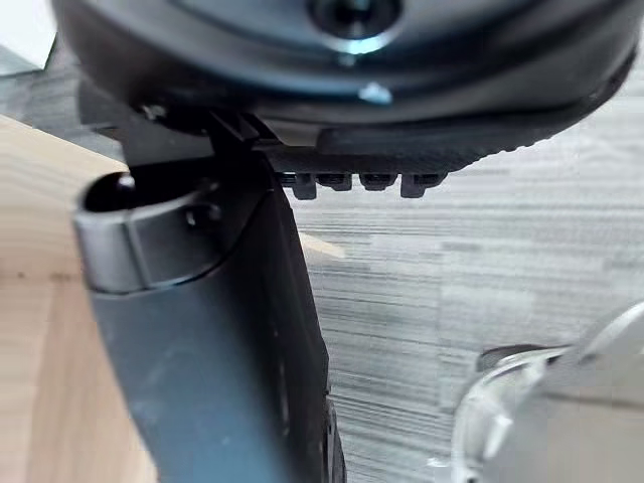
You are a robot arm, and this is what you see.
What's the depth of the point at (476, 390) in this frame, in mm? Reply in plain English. Measured from the camera, the point at (476, 390) is 523 mm away.
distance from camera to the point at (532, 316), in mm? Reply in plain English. In camera coordinates, the point at (532, 316) has a depth of 513 mm.
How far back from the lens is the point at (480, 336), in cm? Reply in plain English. The camera is separated from the point at (480, 336) by 53.5 cm.
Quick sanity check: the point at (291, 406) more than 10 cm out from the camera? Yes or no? no
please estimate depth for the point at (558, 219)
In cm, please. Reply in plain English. The distance between the lens and the point at (558, 219) is 51.9 cm.
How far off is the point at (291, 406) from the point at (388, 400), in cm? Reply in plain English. The point at (388, 400) and the point at (291, 406) sit about 58.4 cm from each other.
